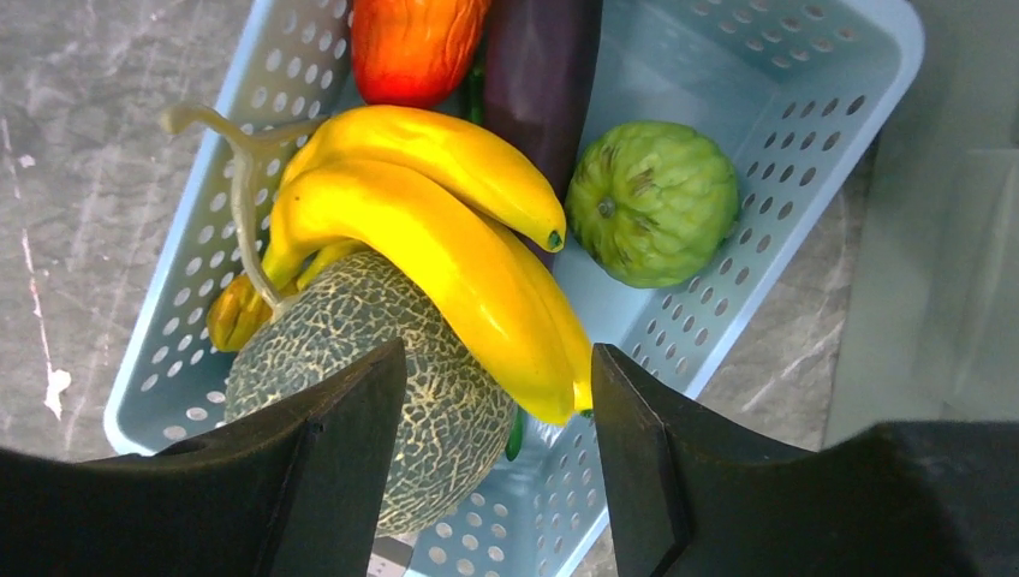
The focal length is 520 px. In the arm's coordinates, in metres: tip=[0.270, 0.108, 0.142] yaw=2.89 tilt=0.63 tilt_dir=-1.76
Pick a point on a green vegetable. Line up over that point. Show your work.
Green vegetable: at (653, 197)
Where the gripper would land: (503, 333)
Offset right in the picture ~ 0.054 m
Offset up in the picture ~ 0.039 m
Picture right, in the arm's axes = (cos(yaw), sin(yaw)) = (cos(2.89), sin(2.89)) = (-0.969, 0.249)
Picture up, in the arm's axes = (-sin(yaw), cos(yaw)) = (-0.249, -0.969)
Move = offset right * picture right + offset up * picture up = 0.054 * (-0.969, 0.249) + 0.039 * (-0.249, -0.969) = (-0.062, -0.024) m
Target = tip + move = (0.270, 0.108) + (-0.062, -0.024) = (0.208, 0.084) m
Length of the move = sqrt((-0.062)**2 + (-0.024)**2) = 0.066 m
Lined up to begin with (within 0.02 m)? 0.066 >= 0.02, so no
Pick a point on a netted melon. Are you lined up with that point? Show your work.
Netted melon: at (362, 307)
Where the gripper would land: (503, 333)
Offset right in the picture ~ -0.051 m
Offset up in the picture ~ 0.002 m
Picture right, in the arm's axes = (cos(yaw), sin(yaw)) = (cos(2.89), sin(2.89)) = (-0.969, 0.249)
Picture up, in the arm's axes = (-sin(yaw), cos(yaw)) = (-0.249, -0.969)
Move = offset right * picture right + offset up * picture up = -0.051 * (-0.969, 0.249) + 0.002 * (-0.249, -0.969) = (0.049, -0.015) m
Target = tip + move = (0.270, 0.108) + (0.049, -0.015) = (0.319, 0.093) m
Length of the move = sqrt(0.049**2 + (-0.015)**2) = 0.051 m
Lined up (within 0.02 m)? 0.051 >= 0.02, so no
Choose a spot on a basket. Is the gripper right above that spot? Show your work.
Basket: at (780, 72)
Where the gripper would land: (503, 333)
Offset right in the picture ~ 0.121 m
Offset up in the picture ~ 0.093 m
Picture right, in the arm's axes = (cos(yaw), sin(yaw)) = (cos(2.89), sin(2.89)) = (-0.969, 0.249)
Picture up, in the arm's axes = (-sin(yaw), cos(yaw)) = (-0.249, -0.969)
Move = offset right * picture right + offset up * picture up = 0.121 * (-0.969, 0.249) + 0.093 * (-0.249, -0.969) = (-0.140, -0.060) m
Target = tip + move = (0.270, 0.108) + (-0.140, -0.060) = (0.130, 0.048) m
Length of the move = sqrt((-0.140)**2 + (-0.060)**2) = 0.152 m
Lined up (within 0.02 m)? 0.152 >= 0.02, so no
